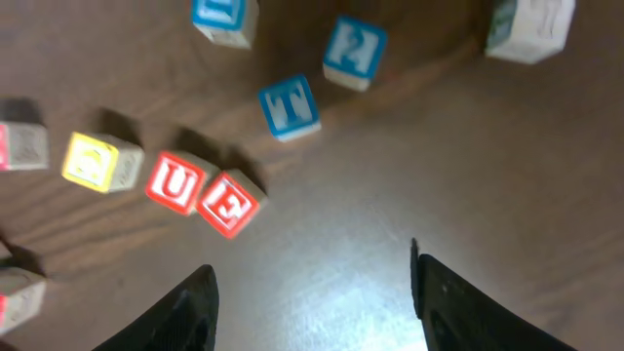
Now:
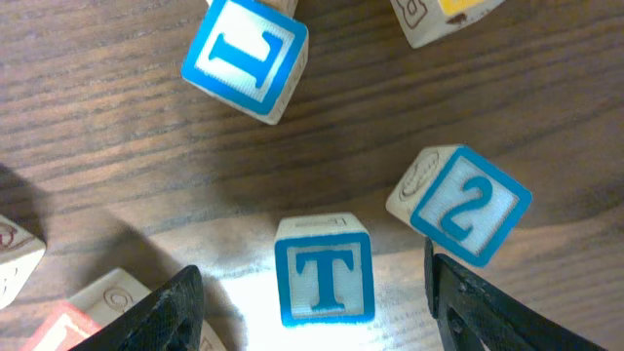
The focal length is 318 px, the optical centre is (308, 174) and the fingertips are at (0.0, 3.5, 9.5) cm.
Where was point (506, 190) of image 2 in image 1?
[371, 33]
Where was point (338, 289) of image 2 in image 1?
[296, 109]
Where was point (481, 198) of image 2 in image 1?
[359, 42]
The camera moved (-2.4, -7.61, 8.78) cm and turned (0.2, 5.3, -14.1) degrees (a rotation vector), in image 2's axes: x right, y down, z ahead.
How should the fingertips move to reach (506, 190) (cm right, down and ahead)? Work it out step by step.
Same point in image 1: (371, 33)
Lens distortion: small
Without the rotation = (371, 33) rotated by (-0.2, -5.3, 14.1) degrees = (373, 53)
Shift in y = 53 - 190 = -137 px
Pixels from centre = 53 - 174 = -121 px
Depth = (focal length * move down - pixels from centre * move ahead) / shift = (318 * (-7.61) - (-121) * 8.78) / (-137) = (-2419.98 - (-1062.38)) / (-137) = -1357.6 / (-137) = 9.9 cm
Right of the camera = (x - centre x) * depth / focal length = (506 - 308) * 9.9 / 318 = 6.2 cm
Down from the camera = (y - centre y) * depth / focal length = (190 - 174) * 9.9 / 318 = 0.5 cm
From the fingertips = (right, down, depth) - fingertips = (6.2, 0.5, 9.9) - (0.0, 3.5, 9.5) = (6.2, -3.0, 0.4) cm
Would the fingertips close on that exact spot? no
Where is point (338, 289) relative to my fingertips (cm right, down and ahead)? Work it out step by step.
Same point in image 1: (296, 109)
Lens distortion: small
Without the rotation = (296, 109) rotated by (-0.2, -5.3, 14.1) degrees = (283, 105)
Shift in y = 105 - 289 = -184 px
Pixels from centre = 105 - 174 = -69 px
Depth = (focal length * move down - pixels from centre * move ahead) / shift = (318 * (-7.61) - (-69) * 8.78) / (-184) = (-2419.98 - (-605.82)) / (-184) = -1814.16 / (-184) = 9.9 cm
Right of the camera = (x - centre x) * depth / focal length = (338 - 308) * 9.9 / 318 = 0.9 cm
Down from the camera = (y - centre y) * depth / focal length = (289 - 174) * 9.9 / 318 = 3.6 cm
From the fingertips = (right, down, depth) - fingertips = (0.9, 3.6, 9.9) - (0.0, 3.5, 9.5) = (0.9, 0.1, 0.4) cm
Would the fingertips close on that exact spot? yes
